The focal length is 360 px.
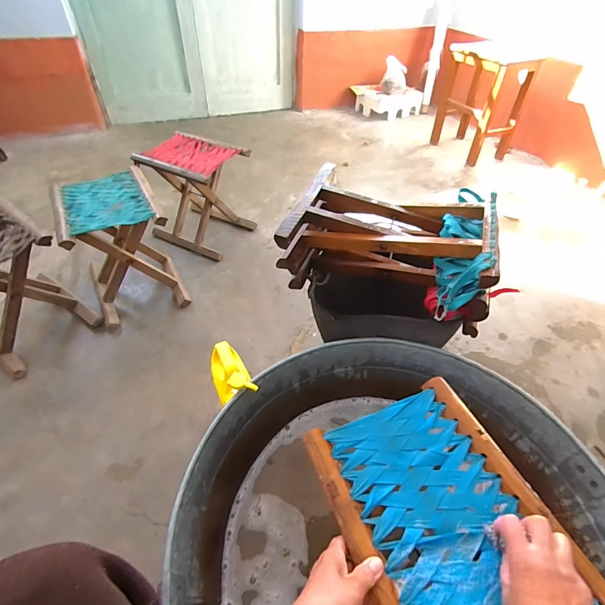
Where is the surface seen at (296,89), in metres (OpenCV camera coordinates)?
(-0.040, -1.346, 2.291)

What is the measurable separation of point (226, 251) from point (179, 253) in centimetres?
16.0

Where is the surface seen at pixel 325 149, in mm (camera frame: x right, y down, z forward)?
(126, -826, 1955)

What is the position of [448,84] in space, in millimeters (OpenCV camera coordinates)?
(746, -1114, 1852)

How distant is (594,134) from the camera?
5.408 feet

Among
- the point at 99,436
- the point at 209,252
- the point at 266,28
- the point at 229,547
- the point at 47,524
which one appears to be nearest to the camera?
the point at 229,547

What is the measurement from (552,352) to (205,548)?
99.6 cm

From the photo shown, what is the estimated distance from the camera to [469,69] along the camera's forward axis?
6.000ft

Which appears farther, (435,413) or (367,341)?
(367,341)

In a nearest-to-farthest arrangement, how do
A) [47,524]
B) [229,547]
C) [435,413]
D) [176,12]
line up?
[435,413]
[229,547]
[47,524]
[176,12]

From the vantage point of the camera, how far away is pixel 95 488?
72.9 centimetres

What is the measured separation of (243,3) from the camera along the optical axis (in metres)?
1.92

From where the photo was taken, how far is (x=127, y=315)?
105.8 cm

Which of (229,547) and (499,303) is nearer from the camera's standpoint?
(229,547)

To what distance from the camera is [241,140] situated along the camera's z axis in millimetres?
1944

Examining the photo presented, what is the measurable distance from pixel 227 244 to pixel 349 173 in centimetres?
75.0

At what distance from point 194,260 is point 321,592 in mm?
1052

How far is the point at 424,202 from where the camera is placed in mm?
1512

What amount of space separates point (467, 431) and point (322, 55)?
2.35m

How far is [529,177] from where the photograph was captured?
1.64 metres

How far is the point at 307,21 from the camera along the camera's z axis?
210.2 centimetres

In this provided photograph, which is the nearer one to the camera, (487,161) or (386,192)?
(386,192)

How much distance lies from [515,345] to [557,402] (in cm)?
18.9
